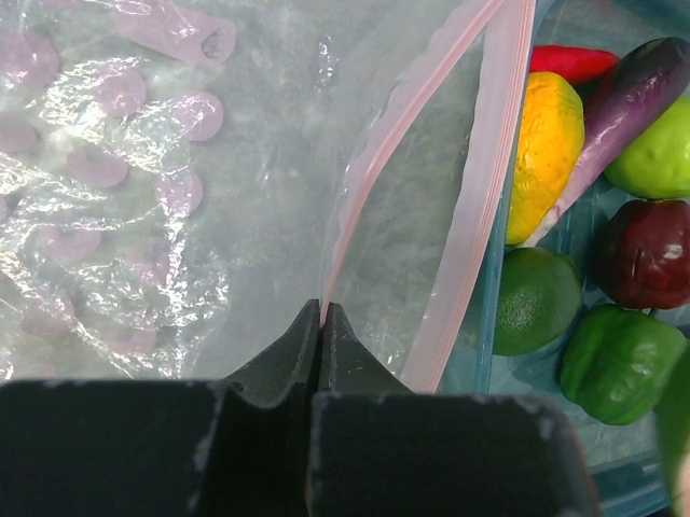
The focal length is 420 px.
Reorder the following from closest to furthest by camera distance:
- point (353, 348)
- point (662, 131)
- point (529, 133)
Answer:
1. point (353, 348)
2. point (529, 133)
3. point (662, 131)

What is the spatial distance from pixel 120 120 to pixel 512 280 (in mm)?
242

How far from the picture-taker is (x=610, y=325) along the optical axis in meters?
0.33

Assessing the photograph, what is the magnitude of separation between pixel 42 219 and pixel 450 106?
0.835ft

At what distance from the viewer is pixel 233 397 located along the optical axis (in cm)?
4.0

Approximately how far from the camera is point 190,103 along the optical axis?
0.756ft

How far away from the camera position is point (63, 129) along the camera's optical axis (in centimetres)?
21.0

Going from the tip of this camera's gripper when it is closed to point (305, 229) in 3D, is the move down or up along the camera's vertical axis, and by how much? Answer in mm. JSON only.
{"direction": "up", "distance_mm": 37}

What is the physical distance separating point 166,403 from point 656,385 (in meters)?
0.37

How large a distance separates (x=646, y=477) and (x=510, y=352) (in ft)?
0.93

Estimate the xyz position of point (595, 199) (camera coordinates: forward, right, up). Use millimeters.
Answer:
(353, 213, 52)

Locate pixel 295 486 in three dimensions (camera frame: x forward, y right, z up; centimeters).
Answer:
(6.6, -0.8, -3.6)

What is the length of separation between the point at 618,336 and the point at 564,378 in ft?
0.19

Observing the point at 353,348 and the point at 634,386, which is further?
the point at 634,386

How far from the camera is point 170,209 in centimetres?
23.4

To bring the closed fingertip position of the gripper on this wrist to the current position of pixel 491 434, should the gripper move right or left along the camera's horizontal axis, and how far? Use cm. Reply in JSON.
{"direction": "right", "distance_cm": 1.7}

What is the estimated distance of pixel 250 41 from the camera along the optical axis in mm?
238

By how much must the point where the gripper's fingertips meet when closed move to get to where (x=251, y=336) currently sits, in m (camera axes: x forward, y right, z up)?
(0.110, -0.050, -0.029)

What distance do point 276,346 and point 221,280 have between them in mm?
158

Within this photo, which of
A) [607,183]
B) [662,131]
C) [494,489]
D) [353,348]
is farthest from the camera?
[607,183]

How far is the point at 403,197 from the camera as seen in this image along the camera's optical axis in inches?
11.29

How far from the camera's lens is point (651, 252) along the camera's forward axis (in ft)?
0.99

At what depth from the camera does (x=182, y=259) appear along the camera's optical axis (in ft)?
0.79

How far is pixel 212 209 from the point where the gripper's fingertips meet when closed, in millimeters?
125

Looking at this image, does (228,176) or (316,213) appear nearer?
(228,176)

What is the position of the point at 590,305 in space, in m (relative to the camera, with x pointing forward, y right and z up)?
(0.364, 0.215, -0.038)

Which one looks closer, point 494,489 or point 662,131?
point 494,489
